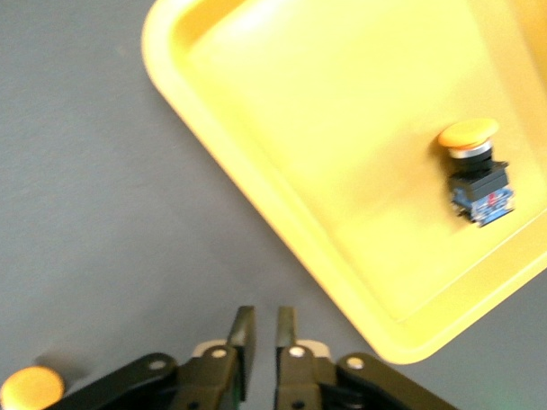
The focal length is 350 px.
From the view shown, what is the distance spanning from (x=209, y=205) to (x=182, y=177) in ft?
0.094

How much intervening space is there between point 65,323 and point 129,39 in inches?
8.54

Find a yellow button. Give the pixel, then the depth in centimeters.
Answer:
(473,172), 27.0 centimeters

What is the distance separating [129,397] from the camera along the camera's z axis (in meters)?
0.097

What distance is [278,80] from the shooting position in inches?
9.67

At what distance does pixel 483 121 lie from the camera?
0.261 metres

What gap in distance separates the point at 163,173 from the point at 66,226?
8.0 centimetres

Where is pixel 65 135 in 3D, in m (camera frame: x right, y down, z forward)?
(-0.140, -0.047, 0.237)

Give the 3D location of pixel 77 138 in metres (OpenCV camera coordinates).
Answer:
(-0.133, -0.045, 0.239)

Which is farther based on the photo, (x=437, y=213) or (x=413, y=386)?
(x=437, y=213)

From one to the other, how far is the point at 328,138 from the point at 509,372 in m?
0.326

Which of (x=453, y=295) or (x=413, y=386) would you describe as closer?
(x=413, y=386)

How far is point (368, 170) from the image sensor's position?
274 mm

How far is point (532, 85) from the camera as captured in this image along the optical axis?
27.7 centimetres

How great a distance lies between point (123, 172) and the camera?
24.9 centimetres

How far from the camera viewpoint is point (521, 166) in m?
0.295

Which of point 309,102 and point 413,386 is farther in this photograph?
point 309,102

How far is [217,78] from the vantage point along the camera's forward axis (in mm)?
239
